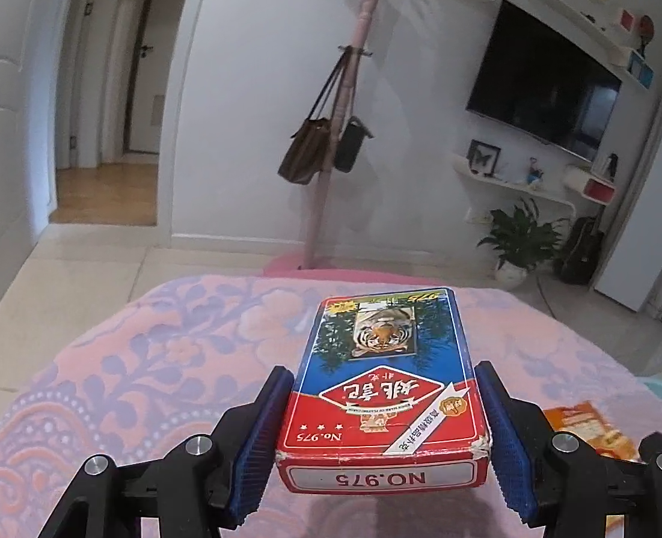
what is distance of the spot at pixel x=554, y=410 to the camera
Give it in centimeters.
23.8 centimeters.
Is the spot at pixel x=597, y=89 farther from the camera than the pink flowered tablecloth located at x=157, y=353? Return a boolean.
True
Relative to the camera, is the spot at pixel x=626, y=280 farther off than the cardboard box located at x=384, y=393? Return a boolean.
True
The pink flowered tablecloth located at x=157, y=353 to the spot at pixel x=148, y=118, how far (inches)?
128.5 inches.
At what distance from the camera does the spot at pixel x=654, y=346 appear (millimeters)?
1802 millimeters.
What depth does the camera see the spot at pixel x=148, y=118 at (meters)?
2.782 meters.
